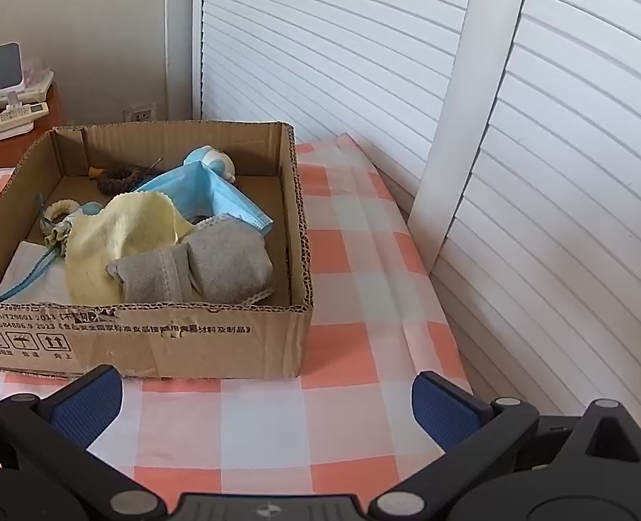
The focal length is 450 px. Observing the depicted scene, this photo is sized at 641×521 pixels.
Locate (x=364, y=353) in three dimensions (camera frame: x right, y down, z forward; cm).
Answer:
(3.4, 6.9, 33.2)

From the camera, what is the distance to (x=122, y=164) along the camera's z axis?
43.5cm

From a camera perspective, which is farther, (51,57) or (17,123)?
(51,57)

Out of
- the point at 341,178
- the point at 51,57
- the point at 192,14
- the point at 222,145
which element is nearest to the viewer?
the point at 222,145

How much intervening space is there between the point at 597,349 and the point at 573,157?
153mm

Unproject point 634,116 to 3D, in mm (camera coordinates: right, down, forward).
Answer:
(216, -96, 240)

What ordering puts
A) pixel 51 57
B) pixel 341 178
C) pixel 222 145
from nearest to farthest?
pixel 222 145 → pixel 341 178 → pixel 51 57

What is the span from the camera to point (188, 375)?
0.289 m

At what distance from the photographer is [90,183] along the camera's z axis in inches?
16.78

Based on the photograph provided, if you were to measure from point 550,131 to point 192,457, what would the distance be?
1.130 feet

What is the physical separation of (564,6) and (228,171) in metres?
0.323

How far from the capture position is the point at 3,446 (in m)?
0.068

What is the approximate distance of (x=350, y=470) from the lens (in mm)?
264

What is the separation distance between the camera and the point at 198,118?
1044 mm

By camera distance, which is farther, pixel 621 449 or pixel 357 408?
pixel 357 408

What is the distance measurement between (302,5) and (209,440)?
1.865ft

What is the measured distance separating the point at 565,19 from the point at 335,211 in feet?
0.938

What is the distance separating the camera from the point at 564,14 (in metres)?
0.256

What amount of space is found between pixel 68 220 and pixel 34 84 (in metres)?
0.581

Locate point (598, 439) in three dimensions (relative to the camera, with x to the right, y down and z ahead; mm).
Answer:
(60, 37, 77)

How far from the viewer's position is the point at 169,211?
348 mm

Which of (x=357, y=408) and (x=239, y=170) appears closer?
(x=357, y=408)

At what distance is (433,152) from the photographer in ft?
1.362
